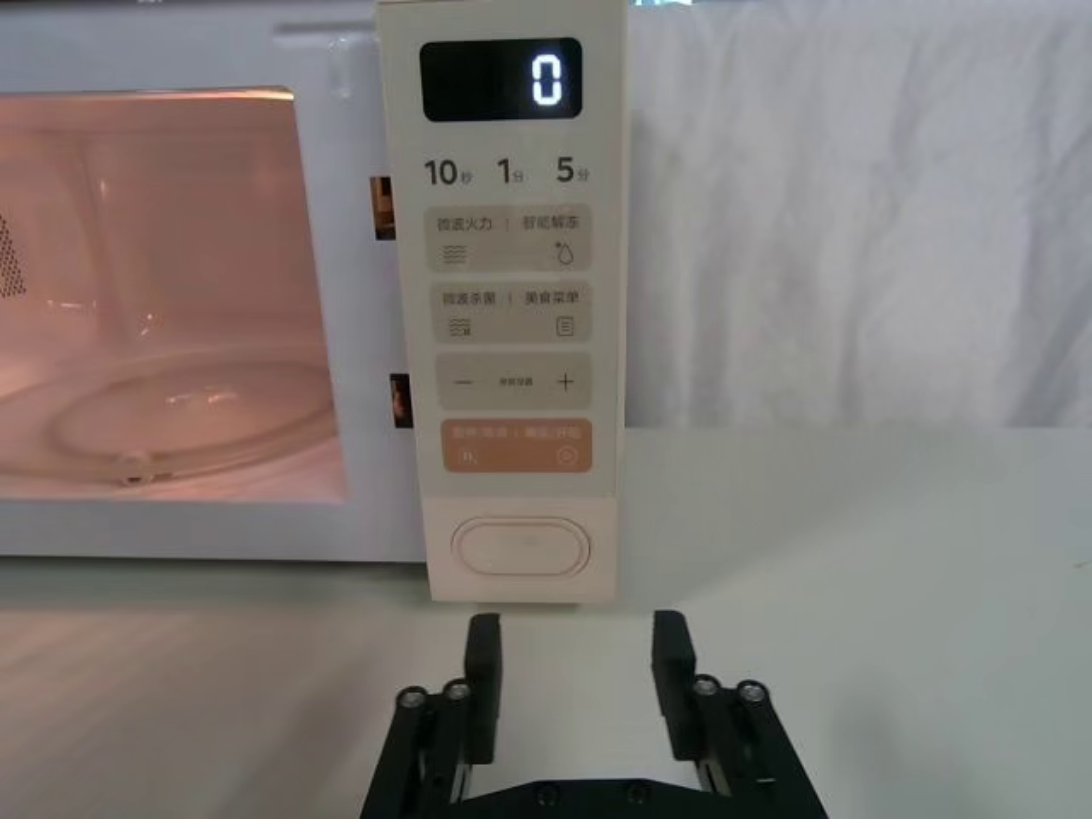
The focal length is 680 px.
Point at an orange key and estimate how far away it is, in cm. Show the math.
Pixel: (519, 444)
Endpoints: (442, 446), (591, 446)
Span in the image = 591 - 442 = 149 px
Actual span: about 5.8 cm
Depth = focal length * actual span / span in the image = 680 * 5.8 / 149 = 26.5 cm
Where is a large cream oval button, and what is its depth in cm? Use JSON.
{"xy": [522, 548], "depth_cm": 28.1}
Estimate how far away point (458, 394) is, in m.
0.258
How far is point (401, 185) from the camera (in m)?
0.232
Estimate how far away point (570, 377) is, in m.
0.253
